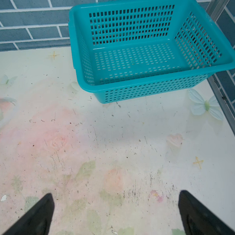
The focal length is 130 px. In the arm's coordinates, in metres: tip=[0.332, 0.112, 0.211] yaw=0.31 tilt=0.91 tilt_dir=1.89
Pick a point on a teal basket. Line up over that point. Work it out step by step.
Teal basket: pixel (151, 89)
Spot straight below the gripper: (113, 191)
Error right in the image: about 0.095 m
Error up in the image: about 0.213 m
Image right, in the arm's axes = (cos(yaw), sin(yaw)) = (cos(0.31), sin(0.31)) = (0.952, 0.305)
Image up, in the arm's axes = (-sin(yaw), cos(yaw)) = (-0.305, 0.952)
Move = error right * image right + error up * image up = 0.095 * (0.952, 0.305) + 0.213 * (-0.305, 0.952) = (0.025, 0.232) m
New position = tip + move = (0.332, 0.112) + (0.025, 0.232) = (0.357, 0.344) m
Distance to move = sqrt(0.025^2 + 0.232^2) = 0.233 m
Already lined up (within 0.02 m)? 0.233 >= 0.02, so no
